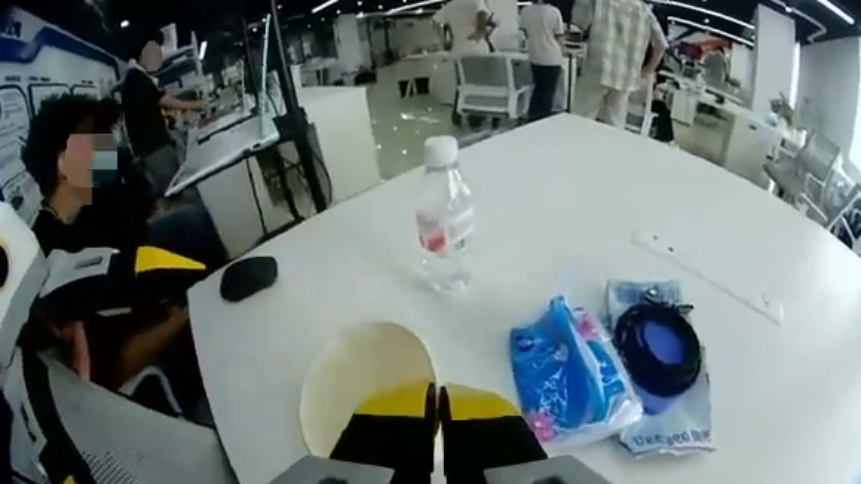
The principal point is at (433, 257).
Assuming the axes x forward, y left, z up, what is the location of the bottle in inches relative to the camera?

11.6, -0.2, 1.3

